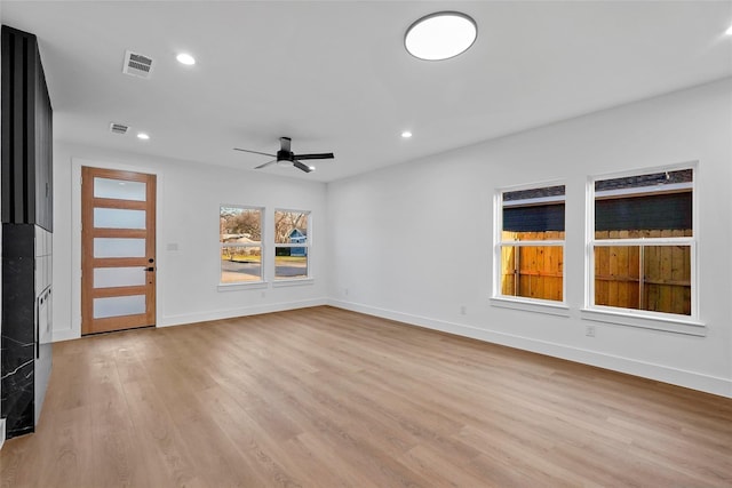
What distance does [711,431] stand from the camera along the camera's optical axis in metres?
2.46

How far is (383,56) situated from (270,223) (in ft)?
15.8

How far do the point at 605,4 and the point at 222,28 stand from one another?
8.14 ft

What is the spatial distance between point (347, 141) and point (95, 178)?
3.84m

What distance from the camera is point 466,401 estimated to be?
2.92m

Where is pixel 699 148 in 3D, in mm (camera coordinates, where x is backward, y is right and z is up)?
(-3178, 3097, 892)

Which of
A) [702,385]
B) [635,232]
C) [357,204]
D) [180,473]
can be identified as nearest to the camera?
[180,473]

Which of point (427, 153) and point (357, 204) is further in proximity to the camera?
point (357, 204)

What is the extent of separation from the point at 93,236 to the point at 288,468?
492 cm

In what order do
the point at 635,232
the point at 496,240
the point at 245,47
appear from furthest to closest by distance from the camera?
the point at 496,240
the point at 635,232
the point at 245,47

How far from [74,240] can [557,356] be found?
663 cm

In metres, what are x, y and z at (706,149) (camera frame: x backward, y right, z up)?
(-3.14, 3.12, 0.87)

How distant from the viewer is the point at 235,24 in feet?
7.58

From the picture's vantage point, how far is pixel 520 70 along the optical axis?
2881 millimetres

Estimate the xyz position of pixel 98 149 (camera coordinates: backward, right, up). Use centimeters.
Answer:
(-514, -401, 143)

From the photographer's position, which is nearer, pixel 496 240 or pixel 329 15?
pixel 329 15

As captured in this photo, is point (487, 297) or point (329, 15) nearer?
point (329, 15)

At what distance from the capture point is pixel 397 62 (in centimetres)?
277

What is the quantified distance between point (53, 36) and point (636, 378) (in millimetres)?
5746

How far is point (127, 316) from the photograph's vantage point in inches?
211

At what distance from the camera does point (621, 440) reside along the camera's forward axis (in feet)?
7.65

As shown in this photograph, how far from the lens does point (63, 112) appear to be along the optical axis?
380 centimetres

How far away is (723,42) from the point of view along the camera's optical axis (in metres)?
2.52
